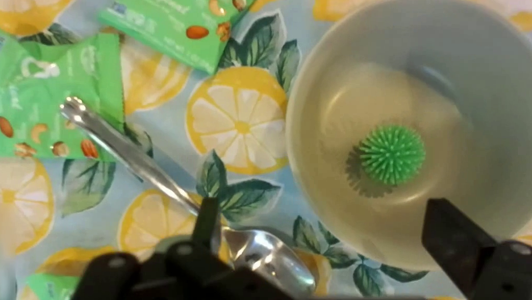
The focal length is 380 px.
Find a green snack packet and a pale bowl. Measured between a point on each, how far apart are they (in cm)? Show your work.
Green snack packet: at (1, 100), depth ~ 24.3 cm
Pale bowl: at (507, 130), depth ~ 22.9 cm
Offset in the image plane ~ 31.3 cm
Depth offset = 24.3 - 22.9 = 1.4 cm
Total distance = sqrt(offset in the image plane**2 + depth offset**2) = sqrt(31.3**2 + 1.4**2) = 31.3 cm
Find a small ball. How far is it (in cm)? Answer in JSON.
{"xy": [392, 154], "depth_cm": 23.8}
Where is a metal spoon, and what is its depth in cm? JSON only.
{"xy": [154, 177], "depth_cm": 25.9}
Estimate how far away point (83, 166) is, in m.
0.269
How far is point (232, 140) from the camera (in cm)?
26.7
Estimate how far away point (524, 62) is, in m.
0.210
